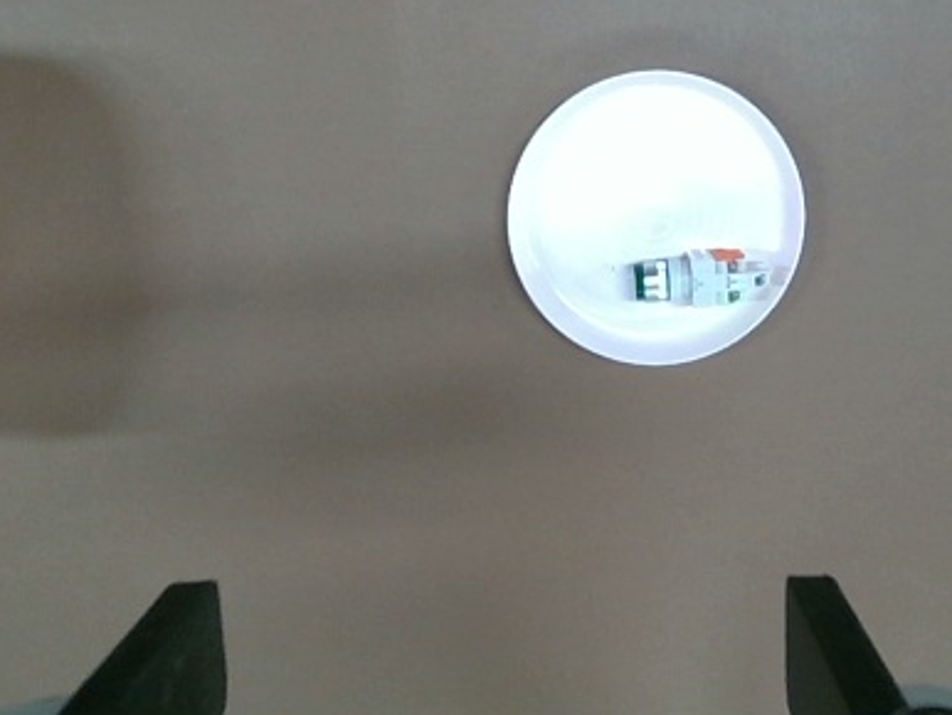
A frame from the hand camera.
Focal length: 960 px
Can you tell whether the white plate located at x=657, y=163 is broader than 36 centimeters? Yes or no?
No.
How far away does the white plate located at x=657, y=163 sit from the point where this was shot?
Around 60.4 centimeters.
